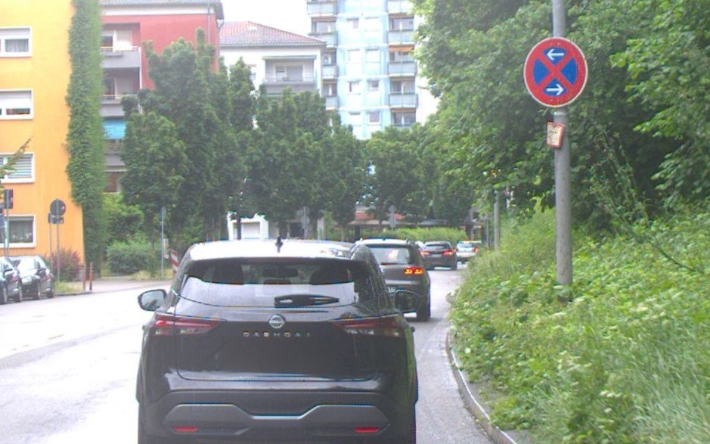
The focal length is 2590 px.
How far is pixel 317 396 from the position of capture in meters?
15.8

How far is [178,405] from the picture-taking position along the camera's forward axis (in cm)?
1576

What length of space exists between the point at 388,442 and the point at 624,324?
331 centimetres

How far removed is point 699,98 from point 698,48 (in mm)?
851

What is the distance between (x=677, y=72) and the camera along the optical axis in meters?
27.7

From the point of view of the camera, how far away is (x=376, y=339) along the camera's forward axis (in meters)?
15.8

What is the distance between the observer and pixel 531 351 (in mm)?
22548

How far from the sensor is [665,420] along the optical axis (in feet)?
47.1

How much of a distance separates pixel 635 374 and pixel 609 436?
1.44ft

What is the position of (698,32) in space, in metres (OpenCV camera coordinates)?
(3.70, -2.03, 28.13)

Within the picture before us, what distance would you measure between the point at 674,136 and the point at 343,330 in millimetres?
17491

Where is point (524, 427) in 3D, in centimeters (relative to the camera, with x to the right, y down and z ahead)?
(135, 162, 2060)

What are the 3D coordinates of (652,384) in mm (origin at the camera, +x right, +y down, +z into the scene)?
(1689, 918, 14775)

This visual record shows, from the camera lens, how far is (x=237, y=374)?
620 inches

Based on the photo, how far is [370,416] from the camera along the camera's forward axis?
15.7 m

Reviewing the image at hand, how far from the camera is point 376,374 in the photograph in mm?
15781
